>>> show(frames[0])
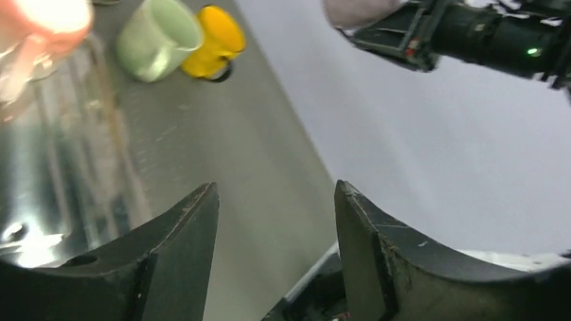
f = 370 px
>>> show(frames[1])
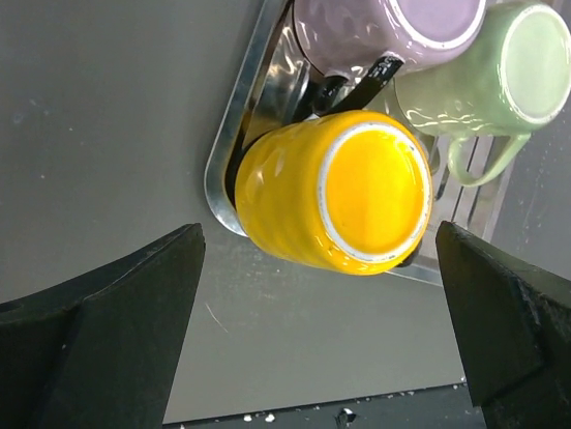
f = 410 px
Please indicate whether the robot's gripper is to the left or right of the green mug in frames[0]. right
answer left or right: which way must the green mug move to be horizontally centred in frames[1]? left
